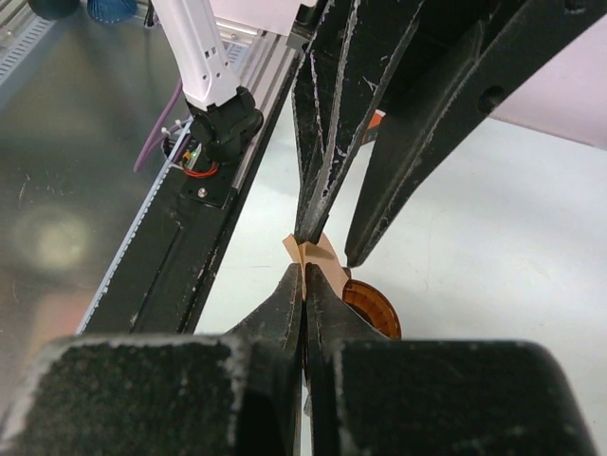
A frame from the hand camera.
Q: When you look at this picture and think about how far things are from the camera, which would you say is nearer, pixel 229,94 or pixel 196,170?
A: pixel 229,94
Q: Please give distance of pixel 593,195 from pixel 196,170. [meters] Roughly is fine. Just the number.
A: 0.70
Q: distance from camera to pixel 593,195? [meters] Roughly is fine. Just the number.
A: 0.67
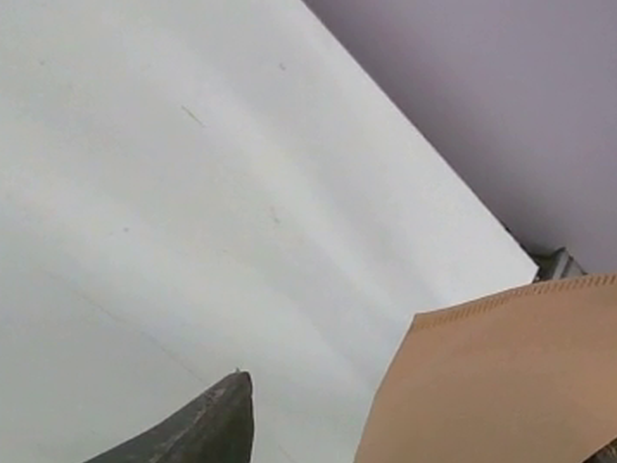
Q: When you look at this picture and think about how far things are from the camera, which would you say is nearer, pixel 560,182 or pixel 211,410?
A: pixel 211,410
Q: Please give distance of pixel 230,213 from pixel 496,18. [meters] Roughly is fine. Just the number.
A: 0.38
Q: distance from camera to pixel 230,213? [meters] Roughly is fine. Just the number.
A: 0.61
